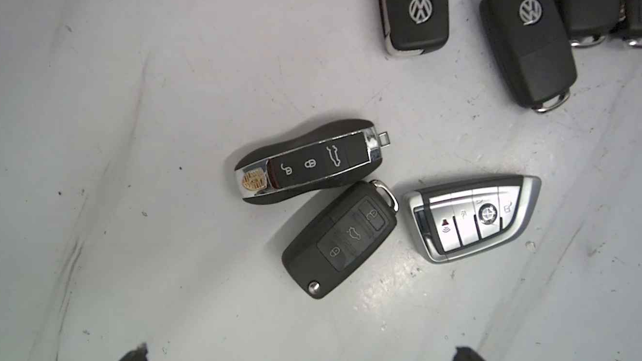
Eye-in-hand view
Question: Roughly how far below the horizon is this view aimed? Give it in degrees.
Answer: Approx. 80 deg

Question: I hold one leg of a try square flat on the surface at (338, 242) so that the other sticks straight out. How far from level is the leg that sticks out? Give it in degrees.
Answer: Approx. 84 deg

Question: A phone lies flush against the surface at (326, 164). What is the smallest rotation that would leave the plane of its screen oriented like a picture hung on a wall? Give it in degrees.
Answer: Approx. 84 deg

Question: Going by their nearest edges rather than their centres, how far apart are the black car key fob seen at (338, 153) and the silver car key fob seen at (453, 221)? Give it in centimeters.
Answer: Approx. 2.5 cm

